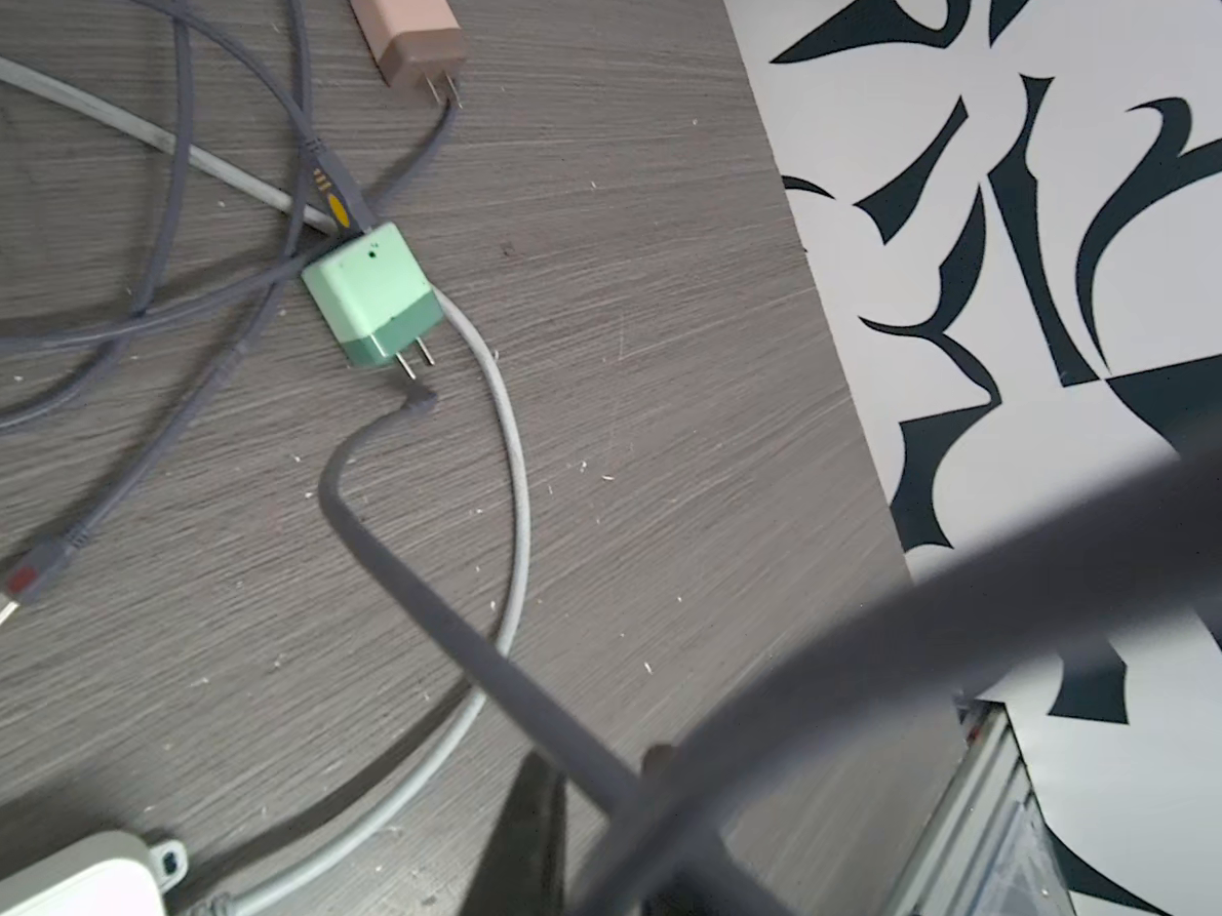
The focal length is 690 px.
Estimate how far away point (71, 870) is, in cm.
19.2
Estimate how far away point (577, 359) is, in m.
0.390
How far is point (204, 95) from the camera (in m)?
0.285
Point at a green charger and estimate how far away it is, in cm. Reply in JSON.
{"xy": [370, 290], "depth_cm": 28.2}
